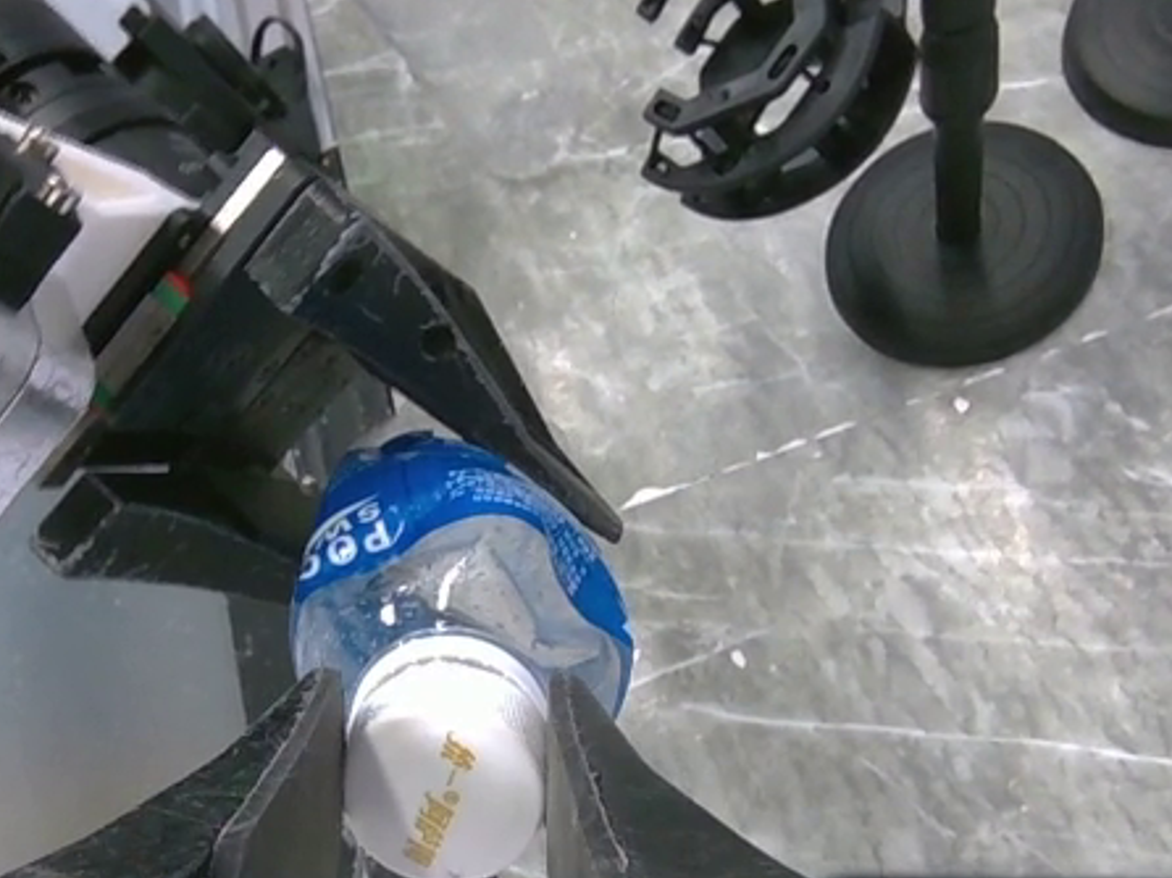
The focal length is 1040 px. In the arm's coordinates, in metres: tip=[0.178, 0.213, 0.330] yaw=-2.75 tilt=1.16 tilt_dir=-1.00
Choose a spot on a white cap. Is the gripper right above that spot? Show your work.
White cap: pixel (448, 708)
Spot straight below the gripper: (774, 785)
Gap right in the picture ≈ 0.007 m (measured in the arm's xy plane; from this camera angle, the point appears left of the landing spot)
Gap up in the picture ≈ -0.003 m
Picture right, in the arm's axes = (cos(yaw), sin(yaw)) = (cos(-2.75), sin(-2.75)) = (-0.924, -0.382)
Picture up, in the arm's axes = (-sin(yaw), cos(yaw)) = (0.382, -0.924)
Move = gap right * picture right + gap up * picture up = 0.007 * (-0.924, -0.382) + (-0.003) * (0.382, -0.924) = (-0.008, 0.000) m
New position = tip + move = (0.178, 0.213) + (-0.008, 0.000) = (0.170, 0.213) m
Length of the move = sqrt((-0.008)^2 + 0.000^2) = 0.008 m
Lined up (within 0.02 m)? 0.008 < 0.02, so yes
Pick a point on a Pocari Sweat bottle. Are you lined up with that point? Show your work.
Pocari Sweat bottle: pixel (453, 587)
Spot straight below the gripper: (774, 785)
Gap right in the picture ≈ -0.006 m
Gap up in the picture ≈ 0.021 m
Picture right, in the arm's axes = (cos(yaw), sin(yaw)) = (cos(-2.75), sin(-2.75)) = (-0.924, -0.382)
Picture up, in the arm's axes = (-sin(yaw), cos(yaw)) = (0.382, -0.924)
Move = gap right * picture right + gap up * picture up = -0.006 * (-0.924, -0.382) + 0.021 * (0.382, -0.924) = (0.014, -0.017) m
New position = tip + move = (0.178, 0.213) + (0.014, -0.017) = (0.192, 0.196) m
Length of the move = sqrt(0.014^2 + (-0.017)^2) = 0.022 m
Lined up (within 0.02 m)? 0.022 >= 0.02, so no
